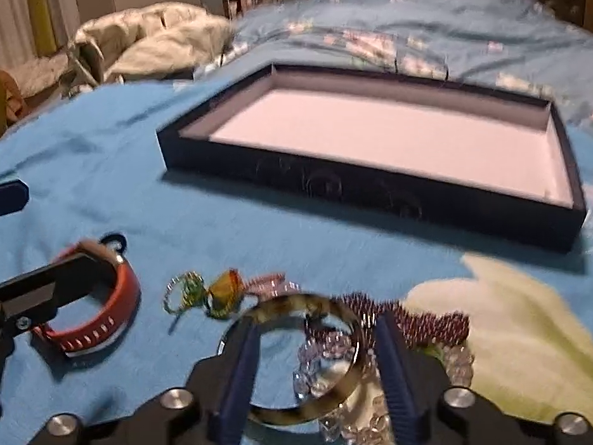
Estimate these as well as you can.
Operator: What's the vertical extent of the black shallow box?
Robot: Its top is 3.0 cm up.
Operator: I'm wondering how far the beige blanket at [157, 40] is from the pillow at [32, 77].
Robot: Around 156.6 cm, point to point.
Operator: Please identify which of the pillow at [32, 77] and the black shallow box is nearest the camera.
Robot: The closer one is the black shallow box.
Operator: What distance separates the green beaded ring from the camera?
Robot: That's 18.8 cm.
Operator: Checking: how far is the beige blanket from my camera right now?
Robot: I'd estimate 83.2 cm.
